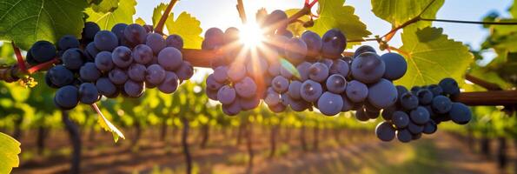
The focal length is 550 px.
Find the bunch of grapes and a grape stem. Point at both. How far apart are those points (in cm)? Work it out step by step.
Bunch of grapes: pixel (112, 63), depth ≈ 34.0 cm
Grape stem: pixel (19, 57), depth ≈ 33.6 cm
Offset across the image ≈ 5.6 cm
Depth offset = 34.0 − 33.6 = 0.4 cm
Total distance = √(offset across the image² + depth offset²) = √(5.6² + 0.4²) = 5.6 cm
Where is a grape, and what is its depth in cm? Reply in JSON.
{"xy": [367, 68], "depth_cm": 31.9}
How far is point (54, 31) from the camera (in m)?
0.362
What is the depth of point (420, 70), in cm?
47.0
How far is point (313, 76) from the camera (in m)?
0.334
